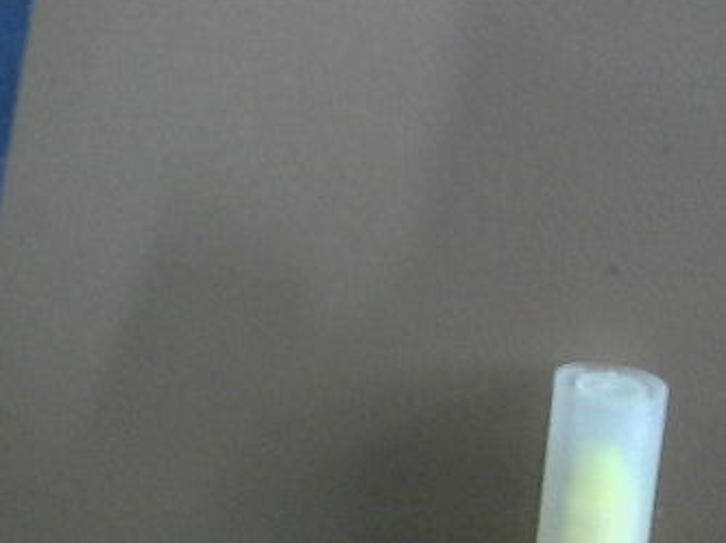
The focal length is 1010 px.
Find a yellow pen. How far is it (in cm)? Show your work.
Pixel: (609, 406)
Edge pixels: (540, 512), (649, 525)
Apparent size = sqrt((649 - 540)**2 + (525 - 512)**2) = 110 px
Real size ~ 1.5 cm
Distance from the camera = focal length * real size / apparent size = 1010 * 1.5 / 110 = 13.8 cm
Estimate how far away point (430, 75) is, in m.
0.142
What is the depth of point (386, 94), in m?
0.143
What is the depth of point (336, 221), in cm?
14.5
